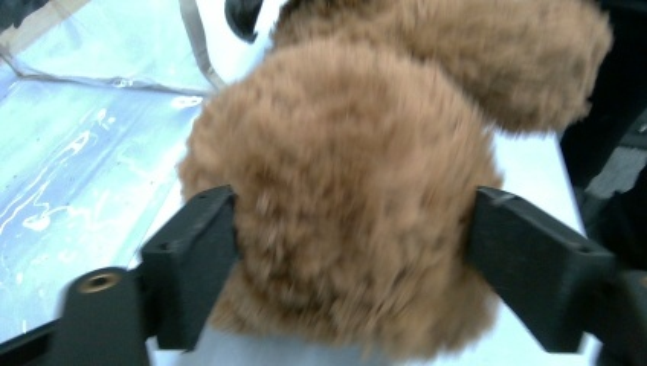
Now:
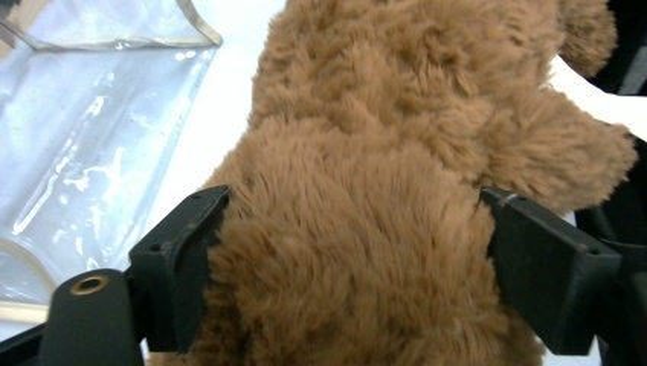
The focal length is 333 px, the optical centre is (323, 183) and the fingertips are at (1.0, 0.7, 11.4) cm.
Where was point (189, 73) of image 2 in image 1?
[191, 121]
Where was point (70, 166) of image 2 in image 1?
[34, 207]
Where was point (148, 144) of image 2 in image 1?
[134, 192]
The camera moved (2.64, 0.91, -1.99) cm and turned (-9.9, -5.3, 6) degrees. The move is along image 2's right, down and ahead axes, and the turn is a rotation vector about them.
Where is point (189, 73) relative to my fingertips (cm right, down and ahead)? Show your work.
Same point in image 1: (191, 121)
Lens distortion: small
Without the rotation = (191, 121) rotated by (9.9, 5.3, -6) degrees = (212, 75)
Disparity in x = 212 - 189 = 23 px
Pixels from centre = 212 - 323 = -111 px
Depth = (focal length × move right - pixels from centre × move ahead) / disparity = (333 × 2.64 - (-111) × (-1.99)) / 23 = (879.12 - 220.89) / 23 = 658.23 / 23 = 28.6 cm
Right of the camera = (x - centre x) × depth / focal length = (189 - 323) × 28.6 / 333 = -11.5 cm
Down from the camera = (y - centre y) × depth / focal length = (73 - 183) × 28.6 / 333 = -9.4 cm
From the fingertips = (right, down, depth) - fingertips = (-11.5, -9.4, 28.6) - (1.0, 0.7, 11.4) = (-12.5, -10.1, 17.2) cm
Would the fingertips close on that exact spot? no
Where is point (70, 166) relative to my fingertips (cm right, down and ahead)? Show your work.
Same point in image 1: (34, 207)
Lens distortion: small
Without the rotation = (34, 207) rotated by (9.9, 5.3, -6) degrees = (86, 176)
Disparity in x = 86 - 70 = 16 px
Pixels from centre = 86 - 323 = -237 px
Depth = (focal length × move right - pixels from centre × move ahead) / disparity = (333 × 2.64 - (-237) × (-1.99)) / 16 = (879.12 - 471.63) / 16 = 407.49 / 16 = 25.5 cm
Right of the camera ≈ -19.6 cm
Down from the camera ≈ -1.3 cm
From the fingertips = (right, down, depth) - fingertips = (-19.6, -1.3, 25.5) - (1.0, 0.7, 11.4) = (-20.6, -2.0, 14.1) cm
Would the fingertips close on that exact spot? no
